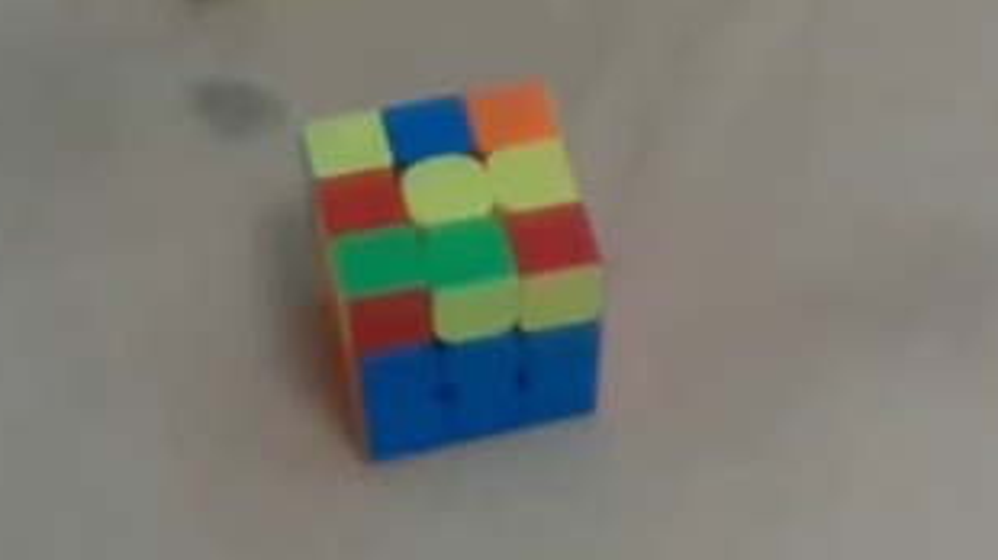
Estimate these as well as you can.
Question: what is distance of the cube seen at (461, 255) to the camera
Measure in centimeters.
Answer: 41.9 cm

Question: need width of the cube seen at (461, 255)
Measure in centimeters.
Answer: 5.8 cm

